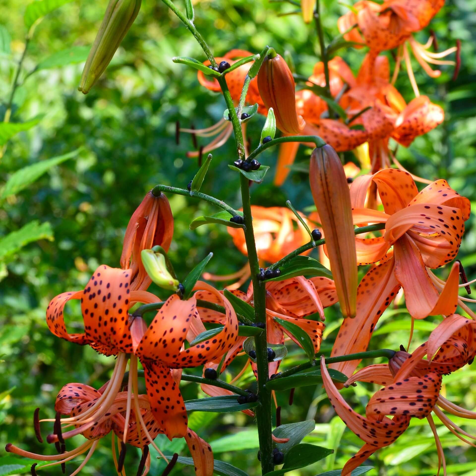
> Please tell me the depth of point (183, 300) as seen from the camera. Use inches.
16.4 inches
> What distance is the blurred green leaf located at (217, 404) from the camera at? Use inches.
18.2 inches
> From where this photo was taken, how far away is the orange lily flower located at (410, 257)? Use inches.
18.6 inches
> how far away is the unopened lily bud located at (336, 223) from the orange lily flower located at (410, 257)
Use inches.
2.7 inches
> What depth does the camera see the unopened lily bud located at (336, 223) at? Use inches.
16.6 inches
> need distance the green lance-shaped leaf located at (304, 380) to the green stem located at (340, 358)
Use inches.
0.8 inches
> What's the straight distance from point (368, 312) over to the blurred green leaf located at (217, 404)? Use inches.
3.6 inches
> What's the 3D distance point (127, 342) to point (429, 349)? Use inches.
5.6 inches
